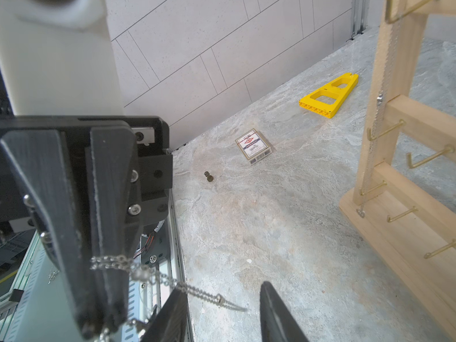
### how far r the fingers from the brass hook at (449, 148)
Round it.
8 inches.

